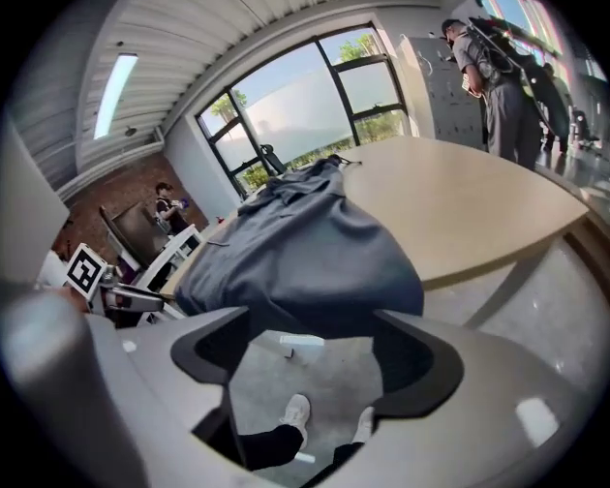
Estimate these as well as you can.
Query: Farther one, the spot at <253, 167> or the spot at <284, 120>? Tell me briefly.
Result: Probably the spot at <253, 167>.
Query: The spot at <432, 137> is how far from the camera? Tell me briefly.
Result: 116 cm.
Query: depth from camera for the spot at <423, 145>
Tell me briefly.
Result: Roughly 36 cm.
Query: Looking at this photo, what's the depth of the spot at <302, 347>? Tell me briefly.
Result: Estimated at 95 cm.
Query: Judging by depth only, is the spot at <234, 114> nearer to the viewer than the spot at <201, 190>?
Result: Yes.
